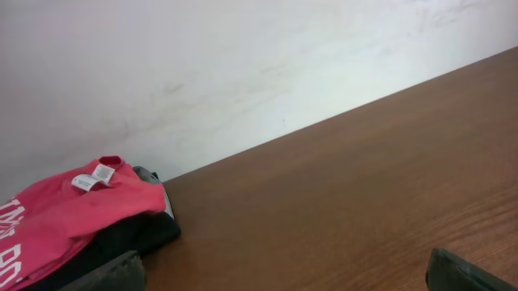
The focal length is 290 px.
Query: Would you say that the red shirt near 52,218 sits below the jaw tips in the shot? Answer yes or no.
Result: No.
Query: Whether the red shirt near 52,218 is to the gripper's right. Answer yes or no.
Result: No.
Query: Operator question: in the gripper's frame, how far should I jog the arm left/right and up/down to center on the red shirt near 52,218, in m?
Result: Left by 0.293 m / down by 0.148 m.
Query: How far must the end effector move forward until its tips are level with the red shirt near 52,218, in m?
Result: About 0.218 m.
